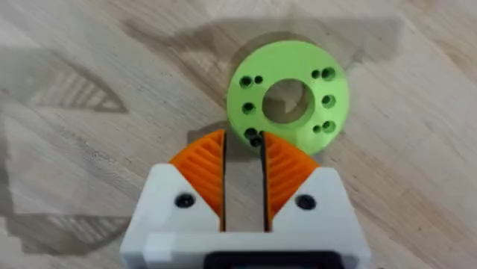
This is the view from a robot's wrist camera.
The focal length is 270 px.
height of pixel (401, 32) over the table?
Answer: approx. 0.0 inches
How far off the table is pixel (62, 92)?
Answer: approx. 0.0 inches
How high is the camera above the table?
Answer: approx. 8.5 inches
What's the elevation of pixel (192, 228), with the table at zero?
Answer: approx. 5.3 inches
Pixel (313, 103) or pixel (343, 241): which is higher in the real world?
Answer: pixel (343, 241)
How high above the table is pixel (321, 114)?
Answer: approx. 0.8 inches
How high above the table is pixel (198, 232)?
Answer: approx. 5.4 inches
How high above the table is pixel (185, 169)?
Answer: approx. 3.9 inches
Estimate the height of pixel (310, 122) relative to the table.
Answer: approx. 0.7 inches
